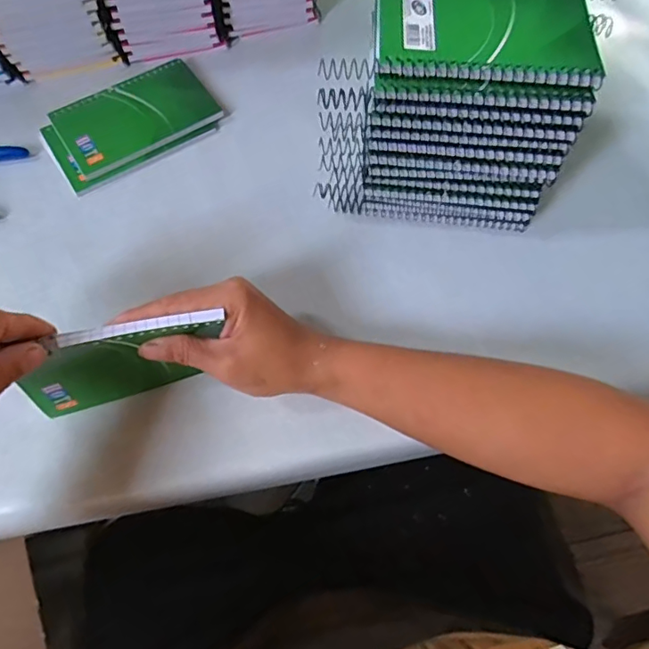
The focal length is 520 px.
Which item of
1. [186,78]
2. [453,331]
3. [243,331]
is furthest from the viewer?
[186,78]

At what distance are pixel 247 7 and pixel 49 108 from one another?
203mm

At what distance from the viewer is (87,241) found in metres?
0.395

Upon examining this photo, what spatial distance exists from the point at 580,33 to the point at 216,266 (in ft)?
0.942

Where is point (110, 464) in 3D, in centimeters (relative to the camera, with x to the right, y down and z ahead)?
(-14.2, 9.1, 34.5)

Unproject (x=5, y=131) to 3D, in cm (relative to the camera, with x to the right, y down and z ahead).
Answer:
(-27.3, -16.5, 41.7)

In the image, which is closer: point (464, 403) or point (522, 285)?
point (464, 403)

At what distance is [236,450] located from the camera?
355 mm

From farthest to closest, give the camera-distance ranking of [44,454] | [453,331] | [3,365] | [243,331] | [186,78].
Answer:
[186,78] → [453,331] → [44,454] → [243,331] → [3,365]

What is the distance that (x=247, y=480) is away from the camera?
1.163ft

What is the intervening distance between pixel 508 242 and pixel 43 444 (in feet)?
1.224

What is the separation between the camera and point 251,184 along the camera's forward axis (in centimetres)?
42.3

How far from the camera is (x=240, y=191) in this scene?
0.422 metres

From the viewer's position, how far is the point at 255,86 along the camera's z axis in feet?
1.505

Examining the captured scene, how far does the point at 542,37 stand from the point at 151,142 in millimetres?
303

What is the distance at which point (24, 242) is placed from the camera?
39.0 cm

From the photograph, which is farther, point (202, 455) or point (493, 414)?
point (202, 455)

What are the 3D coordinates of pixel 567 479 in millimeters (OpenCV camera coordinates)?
(139, 88, 318)

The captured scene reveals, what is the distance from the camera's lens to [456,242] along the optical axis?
0.420m

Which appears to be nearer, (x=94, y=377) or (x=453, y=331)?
(x=94, y=377)

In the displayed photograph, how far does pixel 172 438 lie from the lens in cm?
35.2

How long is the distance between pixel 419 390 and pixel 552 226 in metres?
0.206

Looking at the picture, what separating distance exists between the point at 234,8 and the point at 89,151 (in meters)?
0.192
